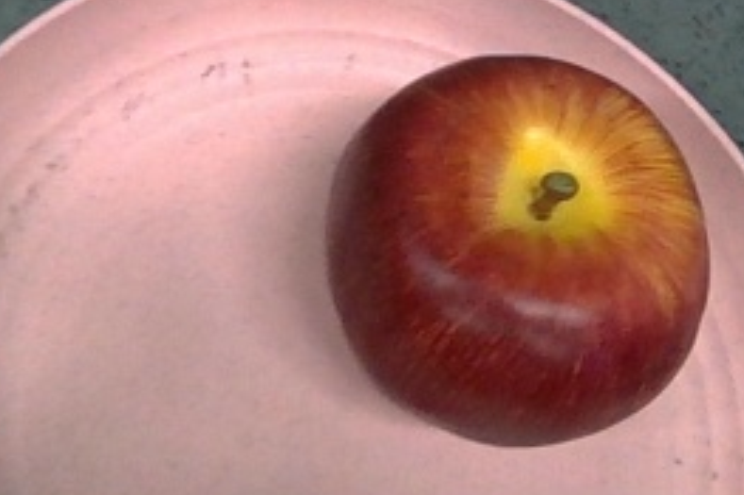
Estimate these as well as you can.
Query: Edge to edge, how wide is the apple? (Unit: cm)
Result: 7.3
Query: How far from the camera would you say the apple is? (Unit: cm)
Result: 20.6
